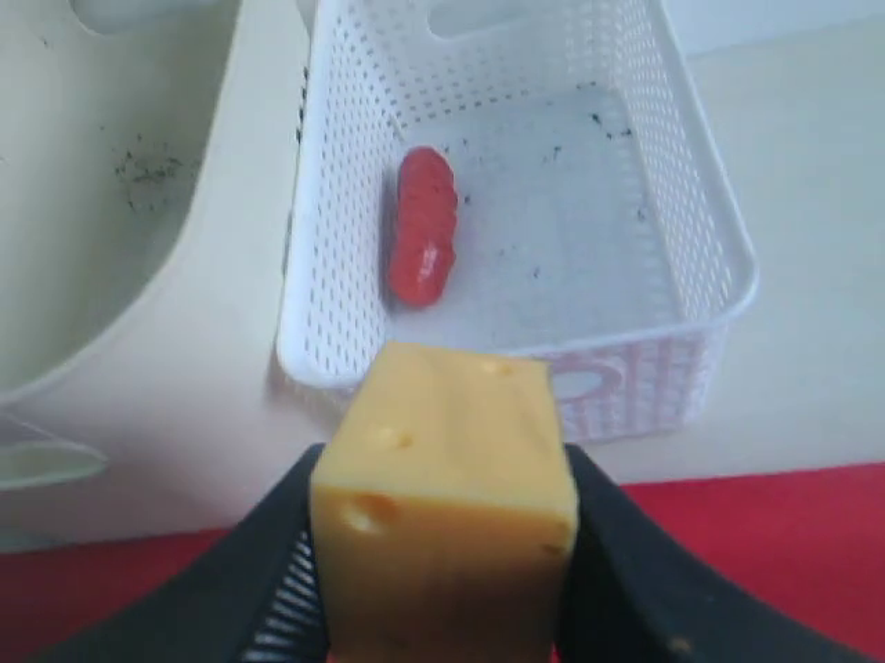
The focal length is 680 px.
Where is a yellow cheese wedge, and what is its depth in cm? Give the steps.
Position in the image: (444, 497)
Opposite edges: (311, 502), (575, 502)
Size in pixels = 575 - 311 = 264 px
Real size ≈ 3.3 cm
Depth = focal length * real size / size in pixels = 680 * 3.3 / 264 = 8.5 cm
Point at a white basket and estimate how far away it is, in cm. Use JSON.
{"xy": [606, 265], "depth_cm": 29.9}
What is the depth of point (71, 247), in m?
0.373
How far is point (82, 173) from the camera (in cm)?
38.6
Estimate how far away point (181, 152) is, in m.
0.413
